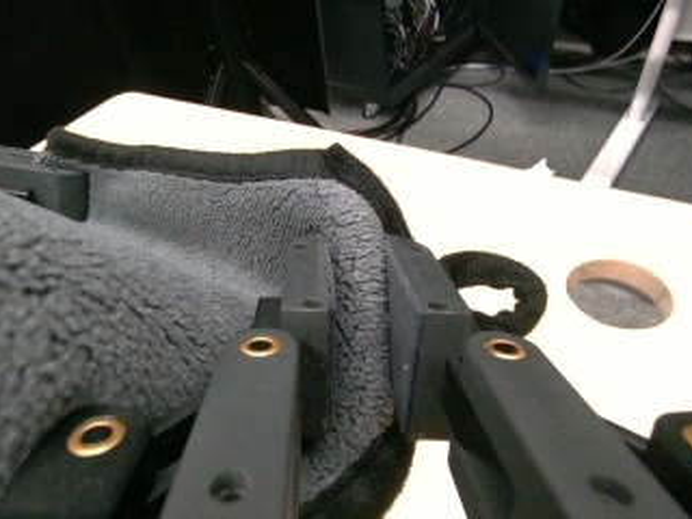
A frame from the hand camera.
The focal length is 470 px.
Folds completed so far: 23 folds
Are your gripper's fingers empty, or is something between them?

Part of a grey cloth with a dark border is between my gripper's fingers.

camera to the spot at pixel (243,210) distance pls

around 11.5 centimetres

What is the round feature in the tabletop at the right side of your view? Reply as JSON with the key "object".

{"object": "hole in the tabletop"}

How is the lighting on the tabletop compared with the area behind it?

Bright tabletop, much darker background.

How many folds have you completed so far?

I have completed 23 folds so far.

